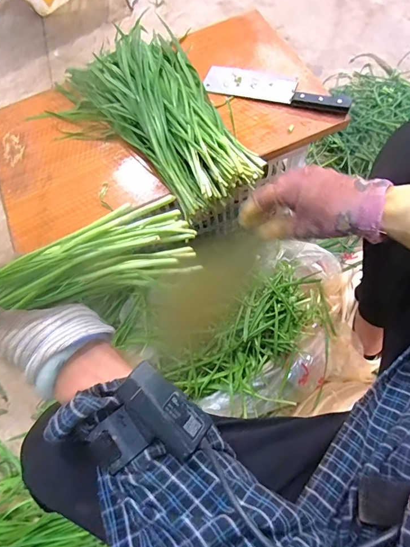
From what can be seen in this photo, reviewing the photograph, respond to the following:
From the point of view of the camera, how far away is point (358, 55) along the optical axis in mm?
1110

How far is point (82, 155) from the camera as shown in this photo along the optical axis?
2.043ft

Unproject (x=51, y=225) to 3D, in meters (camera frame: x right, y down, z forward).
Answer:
(-0.254, -0.079, 0.568)

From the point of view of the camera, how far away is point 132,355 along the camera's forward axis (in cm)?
70.5

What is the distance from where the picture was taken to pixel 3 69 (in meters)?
1.19

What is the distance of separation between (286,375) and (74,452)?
1.474 feet

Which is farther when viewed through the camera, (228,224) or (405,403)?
(228,224)

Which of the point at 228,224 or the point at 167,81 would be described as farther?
the point at 228,224

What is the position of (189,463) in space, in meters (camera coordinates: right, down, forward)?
(-0.012, 0.141, 0.256)

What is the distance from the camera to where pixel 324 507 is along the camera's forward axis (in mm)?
295

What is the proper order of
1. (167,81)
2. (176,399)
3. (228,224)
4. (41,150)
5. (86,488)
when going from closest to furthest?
1. (176,399)
2. (86,488)
3. (167,81)
4. (41,150)
5. (228,224)

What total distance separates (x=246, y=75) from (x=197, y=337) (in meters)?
0.53

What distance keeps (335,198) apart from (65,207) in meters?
0.44

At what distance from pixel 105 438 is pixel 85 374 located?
51 millimetres

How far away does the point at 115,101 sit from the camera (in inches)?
23.98

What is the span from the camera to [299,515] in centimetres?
25.3

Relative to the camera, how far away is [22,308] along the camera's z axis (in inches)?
11.69

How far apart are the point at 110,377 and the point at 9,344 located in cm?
8.3

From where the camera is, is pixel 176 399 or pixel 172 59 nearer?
pixel 176 399

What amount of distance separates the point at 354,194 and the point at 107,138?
0.47 m

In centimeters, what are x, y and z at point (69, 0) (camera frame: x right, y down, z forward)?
(-51.3, -102.9, 128.7)

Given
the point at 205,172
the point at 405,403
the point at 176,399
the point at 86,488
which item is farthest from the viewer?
the point at 205,172

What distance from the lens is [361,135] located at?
85.9 centimetres
